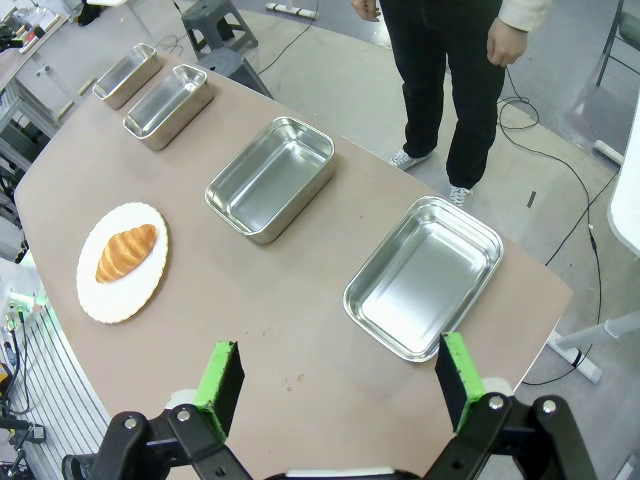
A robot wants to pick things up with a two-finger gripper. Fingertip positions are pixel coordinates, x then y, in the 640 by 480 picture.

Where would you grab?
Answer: [[216, 232], [241, 208]]

